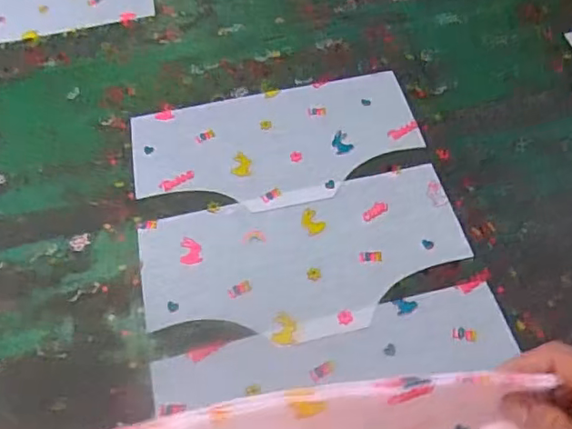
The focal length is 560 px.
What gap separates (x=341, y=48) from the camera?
0.675 m

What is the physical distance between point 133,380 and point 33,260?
164 mm

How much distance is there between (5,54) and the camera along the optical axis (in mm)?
703

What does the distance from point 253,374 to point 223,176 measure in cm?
20.7

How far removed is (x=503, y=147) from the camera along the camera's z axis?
23.44 inches

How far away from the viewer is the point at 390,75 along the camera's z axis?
0.650 meters

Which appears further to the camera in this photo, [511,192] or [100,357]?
[511,192]

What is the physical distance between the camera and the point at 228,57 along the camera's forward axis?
68.1 cm

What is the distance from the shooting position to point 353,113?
625 millimetres

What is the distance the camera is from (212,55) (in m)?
0.684

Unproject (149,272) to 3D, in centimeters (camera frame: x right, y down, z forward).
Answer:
(-12.9, 5.4, 53.4)

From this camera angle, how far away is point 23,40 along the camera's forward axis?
2.358 feet

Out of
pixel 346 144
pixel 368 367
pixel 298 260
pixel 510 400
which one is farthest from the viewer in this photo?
pixel 346 144

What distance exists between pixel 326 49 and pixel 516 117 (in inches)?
9.16

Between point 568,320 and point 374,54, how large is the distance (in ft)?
1.183

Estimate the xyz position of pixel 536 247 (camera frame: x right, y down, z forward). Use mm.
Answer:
(238, 31, 535)

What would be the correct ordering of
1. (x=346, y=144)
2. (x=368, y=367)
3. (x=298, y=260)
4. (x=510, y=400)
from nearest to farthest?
(x=510, y=400), (x=368, y=367), (x=298, y=260), (x=346, y=144)

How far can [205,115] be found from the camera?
635mm

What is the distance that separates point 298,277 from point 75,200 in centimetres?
24.7

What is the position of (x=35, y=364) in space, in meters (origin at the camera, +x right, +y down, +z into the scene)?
(-0.218, 0.131, 0.492)

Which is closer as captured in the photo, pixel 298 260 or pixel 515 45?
pixel 298 260

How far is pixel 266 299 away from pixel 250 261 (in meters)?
0.042

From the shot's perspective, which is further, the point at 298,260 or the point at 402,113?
the point at 402,113
